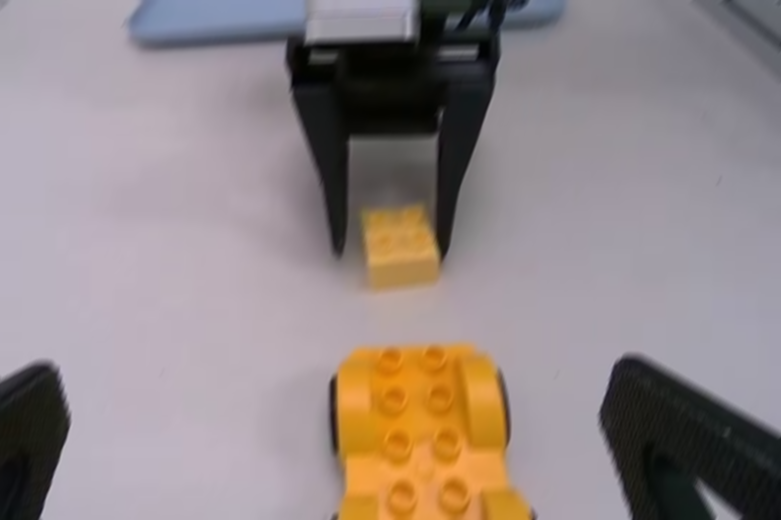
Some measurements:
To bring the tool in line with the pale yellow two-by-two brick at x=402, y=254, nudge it right.
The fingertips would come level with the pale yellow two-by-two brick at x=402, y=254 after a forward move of 0.15 meters.
